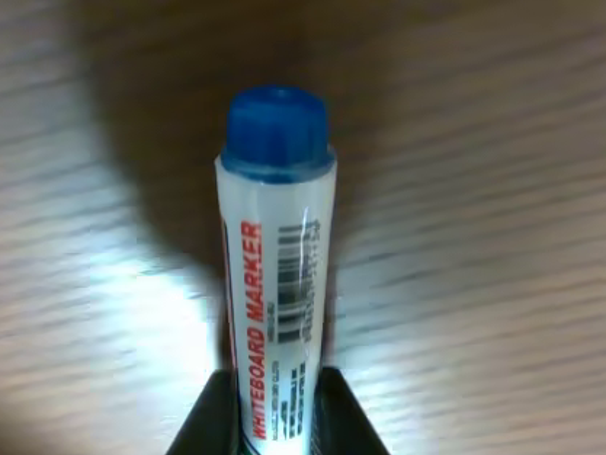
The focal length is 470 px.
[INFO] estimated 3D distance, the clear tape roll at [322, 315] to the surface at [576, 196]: clear tape roll not found
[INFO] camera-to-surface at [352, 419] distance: 7 centimeters
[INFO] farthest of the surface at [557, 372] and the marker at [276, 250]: the surface at [557, 372]
